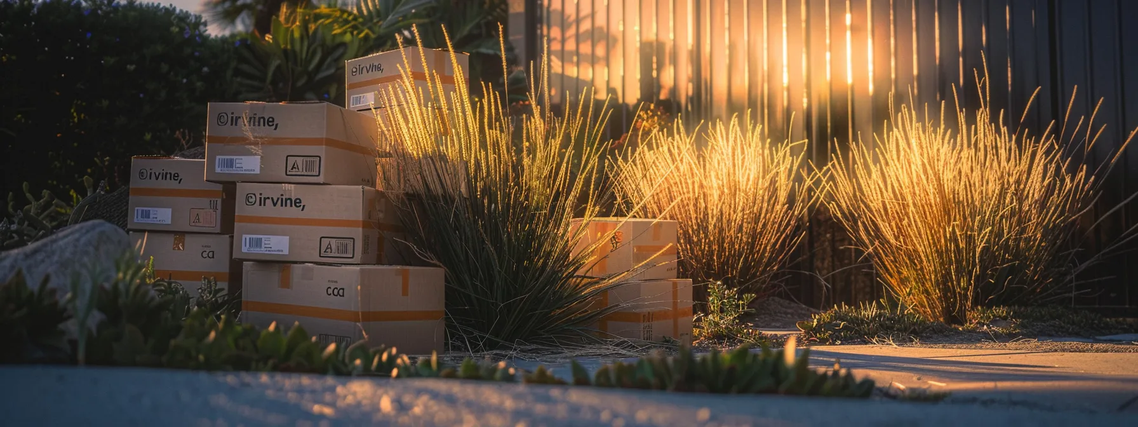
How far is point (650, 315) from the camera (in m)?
3.490
